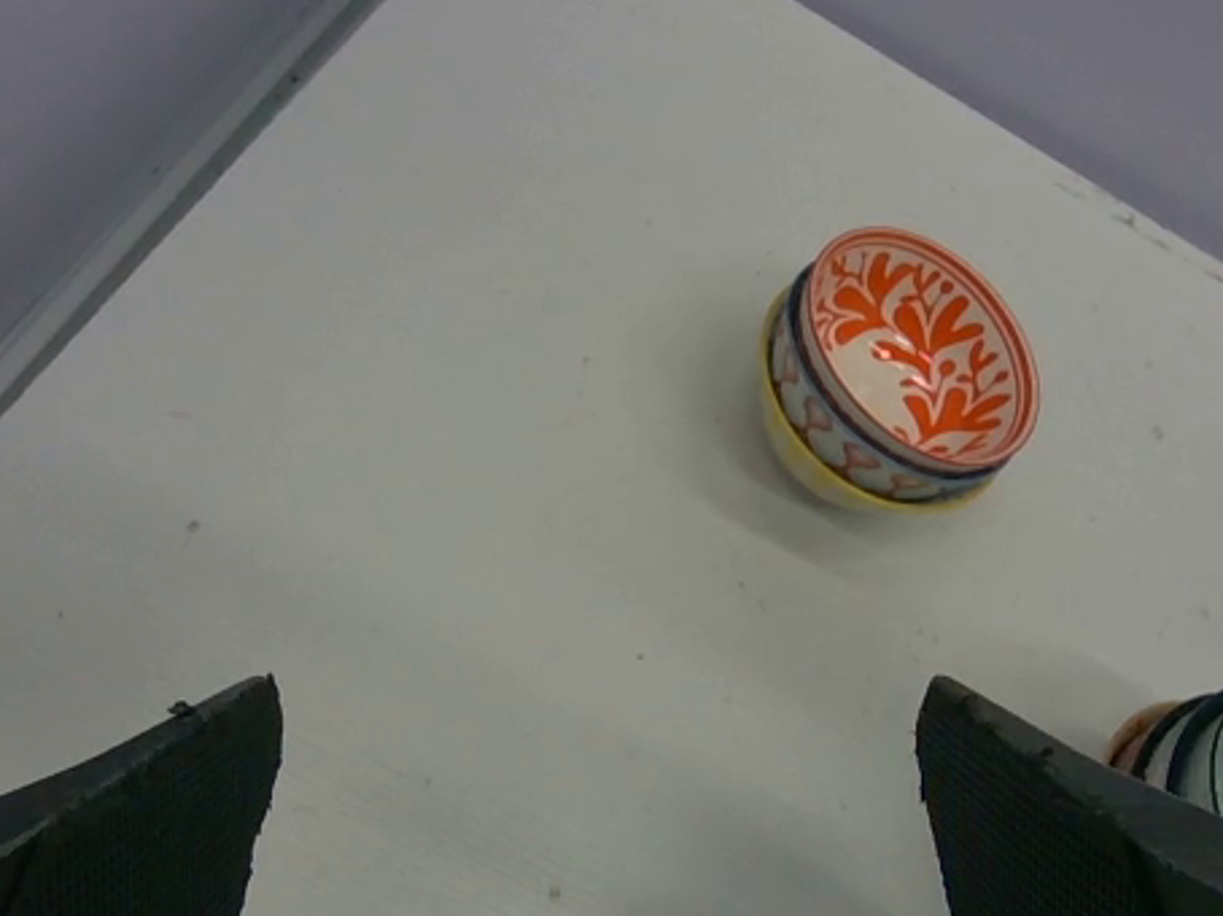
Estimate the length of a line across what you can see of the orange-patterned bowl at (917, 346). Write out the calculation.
Real size ≈ 11.5 cm
Edge pixels: (821, 253), (1017, 449)
Size in the image = √((1017 − 821)² + (449 − 253)²) = 277 px
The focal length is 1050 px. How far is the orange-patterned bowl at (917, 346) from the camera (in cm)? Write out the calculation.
Distance = focal length × real size ÷ size in the image = 1050 × 11.5 ÷ 277 = 43.6 cm
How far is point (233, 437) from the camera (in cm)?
41.4
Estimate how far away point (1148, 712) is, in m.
0.424
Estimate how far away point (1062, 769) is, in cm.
10.7
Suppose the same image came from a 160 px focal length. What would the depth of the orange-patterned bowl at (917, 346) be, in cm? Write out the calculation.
Distance = focal length × real size ÷ size in the image = 160 × 11.5 ÷ 277 = 6.6 cm
